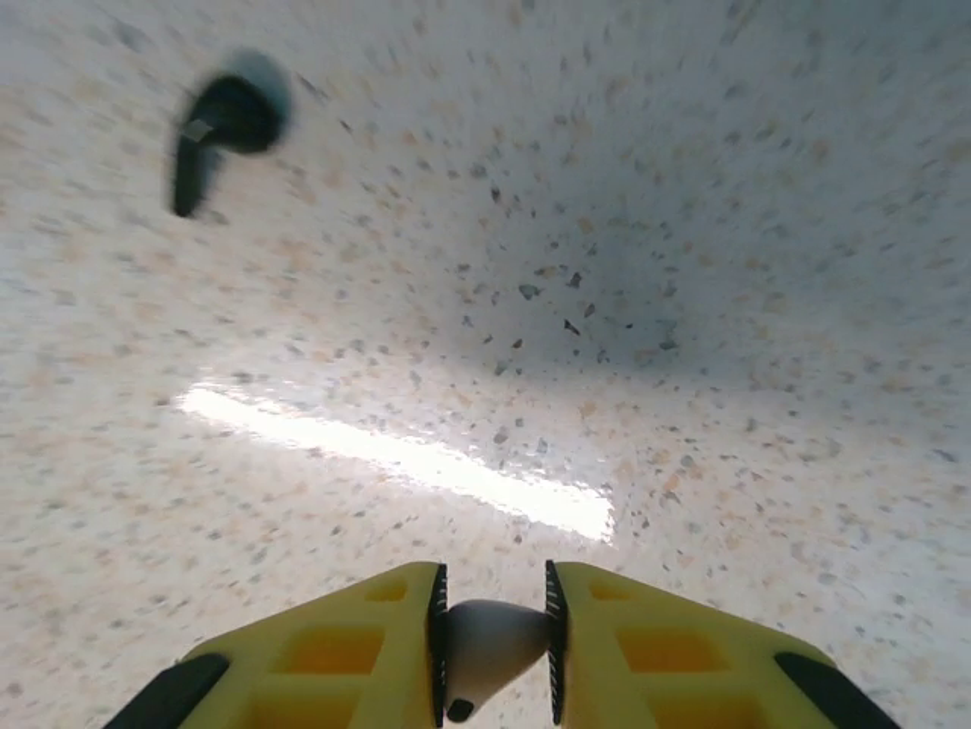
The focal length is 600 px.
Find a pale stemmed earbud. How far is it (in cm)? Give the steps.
Position in the image: (483, 641)
Edges: (446, 661), (536, 661)
Size in pixels = 536 - 446 = 90 px
Real size ≈ 1.3 cm
Depth = focal length * real size / size in pixels = 600 * 1.3 / 90 = 8.7 cm
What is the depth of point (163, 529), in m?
0.157
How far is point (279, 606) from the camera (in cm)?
16.0
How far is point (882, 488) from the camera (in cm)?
13.1
